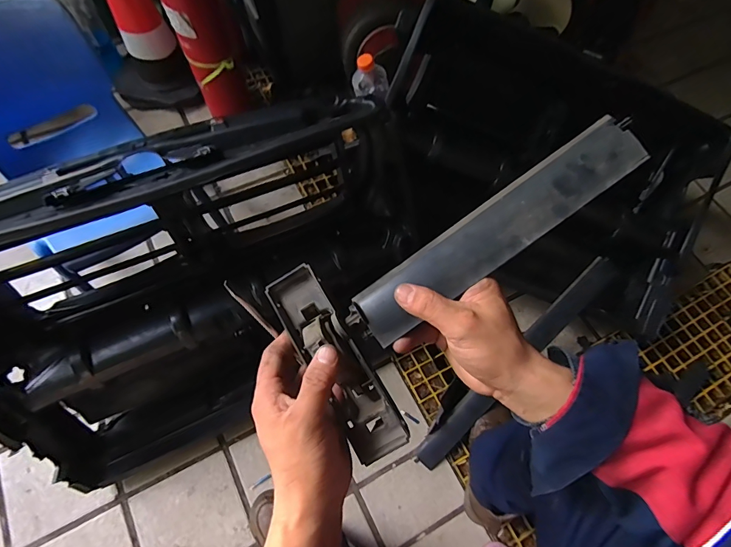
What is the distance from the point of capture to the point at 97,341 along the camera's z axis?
0.706 meters

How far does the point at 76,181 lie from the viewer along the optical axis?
639 mm

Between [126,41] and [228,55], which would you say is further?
[126,41]

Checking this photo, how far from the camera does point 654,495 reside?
0.287 m

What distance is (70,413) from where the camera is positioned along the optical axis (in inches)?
32.09

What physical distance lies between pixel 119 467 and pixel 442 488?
0.682 m

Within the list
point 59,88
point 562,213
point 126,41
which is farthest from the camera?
point 126,41

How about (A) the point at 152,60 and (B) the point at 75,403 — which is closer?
(B) the point at 75,403

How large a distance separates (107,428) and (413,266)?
0.874m

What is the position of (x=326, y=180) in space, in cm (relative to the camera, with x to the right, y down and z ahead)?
(-11.1, -27.3, 119.3)

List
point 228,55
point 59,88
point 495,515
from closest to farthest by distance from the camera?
1. point 495,515
2. point 59,88
3. point 228,55

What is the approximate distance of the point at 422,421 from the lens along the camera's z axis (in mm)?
882

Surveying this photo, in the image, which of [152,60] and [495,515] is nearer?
[495,515]

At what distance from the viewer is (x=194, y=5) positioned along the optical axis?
3.209 feet

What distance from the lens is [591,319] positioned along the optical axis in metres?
0.993

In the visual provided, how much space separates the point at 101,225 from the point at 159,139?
0.235m

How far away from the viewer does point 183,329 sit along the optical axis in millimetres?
725

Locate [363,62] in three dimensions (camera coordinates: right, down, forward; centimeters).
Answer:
(0.1, -53.5, 104.0)

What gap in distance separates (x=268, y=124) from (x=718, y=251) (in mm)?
1277

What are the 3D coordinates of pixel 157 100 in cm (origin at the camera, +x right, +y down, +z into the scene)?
(-63.8, -53.2, 130.1)

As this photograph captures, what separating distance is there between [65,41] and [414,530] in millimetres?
1135

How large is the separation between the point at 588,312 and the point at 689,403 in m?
0.320

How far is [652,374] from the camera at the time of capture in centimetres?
94.2
